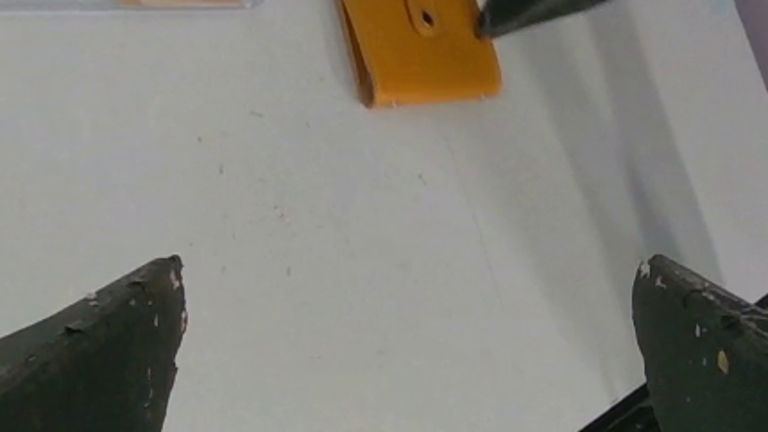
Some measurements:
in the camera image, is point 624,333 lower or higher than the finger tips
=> Point 624,333 is lower in the camera image.
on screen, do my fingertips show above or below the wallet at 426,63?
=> The fingertips appear below the wallet at 426,63 in the image.
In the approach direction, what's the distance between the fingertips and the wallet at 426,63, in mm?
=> The remaining forward travel before the fingers are even with the wallet at 426,63 is 273 millimeters.
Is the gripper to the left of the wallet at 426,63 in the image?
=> Yes
